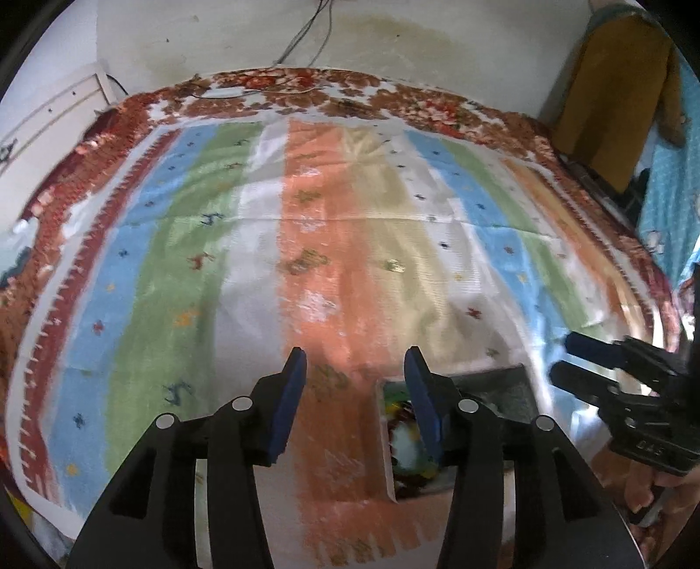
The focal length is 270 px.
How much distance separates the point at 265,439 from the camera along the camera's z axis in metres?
0.064

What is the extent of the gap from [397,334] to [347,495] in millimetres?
170

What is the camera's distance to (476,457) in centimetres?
5.5

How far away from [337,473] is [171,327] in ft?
0.705

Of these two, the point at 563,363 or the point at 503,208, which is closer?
the point at 563,363

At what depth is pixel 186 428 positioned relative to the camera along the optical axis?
0.063 m

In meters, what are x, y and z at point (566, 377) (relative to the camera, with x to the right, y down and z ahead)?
(0.131, 0.055, 0.122)

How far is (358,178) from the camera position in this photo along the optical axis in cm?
45.3

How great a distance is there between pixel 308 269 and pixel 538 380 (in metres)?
0.317

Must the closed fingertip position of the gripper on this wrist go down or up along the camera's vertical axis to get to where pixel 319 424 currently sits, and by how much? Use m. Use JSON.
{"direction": "down", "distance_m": 0.081}

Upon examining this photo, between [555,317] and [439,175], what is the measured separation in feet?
1.190

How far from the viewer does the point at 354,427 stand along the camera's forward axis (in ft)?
0.704

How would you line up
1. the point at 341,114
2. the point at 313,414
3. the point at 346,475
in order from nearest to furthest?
the point at 346,475
the point at 313,414
the point at 341,114

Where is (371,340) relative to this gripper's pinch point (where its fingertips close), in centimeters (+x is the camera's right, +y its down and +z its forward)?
(1.7, 1.8, 14.2)

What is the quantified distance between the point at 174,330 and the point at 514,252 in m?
0.514

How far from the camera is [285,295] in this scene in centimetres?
28.2

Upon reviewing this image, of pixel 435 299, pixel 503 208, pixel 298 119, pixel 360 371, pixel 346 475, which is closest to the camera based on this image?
pixel 346 475

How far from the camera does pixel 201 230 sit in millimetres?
318

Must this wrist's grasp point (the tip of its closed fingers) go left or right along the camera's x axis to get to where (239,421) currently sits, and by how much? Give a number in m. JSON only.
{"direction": "left", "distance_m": 0.034}

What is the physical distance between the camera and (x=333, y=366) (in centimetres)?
24.7

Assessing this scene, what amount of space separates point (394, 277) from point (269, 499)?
275 mm

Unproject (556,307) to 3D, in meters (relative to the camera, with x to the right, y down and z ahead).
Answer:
(0.337, 0.031, 0.358)

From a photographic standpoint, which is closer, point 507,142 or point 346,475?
point 346,475

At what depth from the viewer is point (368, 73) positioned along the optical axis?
791 mm

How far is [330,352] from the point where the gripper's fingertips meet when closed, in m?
0.130

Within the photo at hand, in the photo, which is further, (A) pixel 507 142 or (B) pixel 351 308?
(A) pixel 507 142

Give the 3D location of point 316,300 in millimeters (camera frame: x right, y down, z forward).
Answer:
(-41, 12, 288)
